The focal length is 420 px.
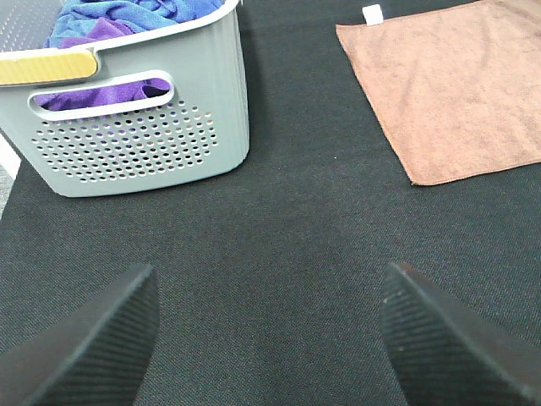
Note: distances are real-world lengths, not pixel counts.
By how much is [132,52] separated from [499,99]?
0.44 m

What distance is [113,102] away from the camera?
1.322ft

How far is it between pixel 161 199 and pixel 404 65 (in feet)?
1.25

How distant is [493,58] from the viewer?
58.3 cm

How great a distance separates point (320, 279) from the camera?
38.7 cm

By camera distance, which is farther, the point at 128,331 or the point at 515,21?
the point at 515,21

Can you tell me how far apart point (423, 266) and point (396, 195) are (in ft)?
0.28

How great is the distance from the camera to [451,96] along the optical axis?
1.773 feet

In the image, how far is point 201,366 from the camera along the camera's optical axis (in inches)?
13.56

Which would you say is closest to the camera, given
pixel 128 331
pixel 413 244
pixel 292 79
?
pixel 128 331

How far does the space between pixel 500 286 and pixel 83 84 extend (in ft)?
1.30

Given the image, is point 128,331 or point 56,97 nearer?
point 128,331

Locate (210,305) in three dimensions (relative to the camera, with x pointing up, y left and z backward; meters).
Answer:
(-0.110, 0.053, -0.378)

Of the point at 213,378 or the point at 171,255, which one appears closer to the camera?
the point at 213,378

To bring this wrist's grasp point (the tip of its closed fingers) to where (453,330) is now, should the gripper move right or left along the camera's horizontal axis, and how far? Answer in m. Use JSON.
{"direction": "right", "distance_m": 0.036}

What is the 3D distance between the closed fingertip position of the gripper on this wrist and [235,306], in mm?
268

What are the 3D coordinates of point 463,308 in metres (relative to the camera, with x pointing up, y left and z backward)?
(-0.027, -0.043, -0.093)

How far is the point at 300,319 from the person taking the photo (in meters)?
0.36

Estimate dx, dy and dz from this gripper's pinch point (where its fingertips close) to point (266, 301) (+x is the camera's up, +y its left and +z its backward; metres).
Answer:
(-0.074, 0.002, -0.256)

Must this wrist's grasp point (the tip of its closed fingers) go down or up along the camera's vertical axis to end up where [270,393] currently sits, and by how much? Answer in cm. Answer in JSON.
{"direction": "down", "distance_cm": 13.1}

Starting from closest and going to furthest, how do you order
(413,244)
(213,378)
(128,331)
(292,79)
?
(128,331)
(213,378)
(413,244)
(292,79)

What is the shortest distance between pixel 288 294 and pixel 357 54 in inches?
15.32

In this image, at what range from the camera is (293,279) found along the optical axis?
15.31 inches

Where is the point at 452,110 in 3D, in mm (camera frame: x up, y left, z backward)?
(92, -228, -523)

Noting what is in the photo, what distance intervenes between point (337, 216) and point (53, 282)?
0.29m

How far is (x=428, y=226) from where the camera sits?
0.42 meters

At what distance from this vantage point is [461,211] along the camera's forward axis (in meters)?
0.42
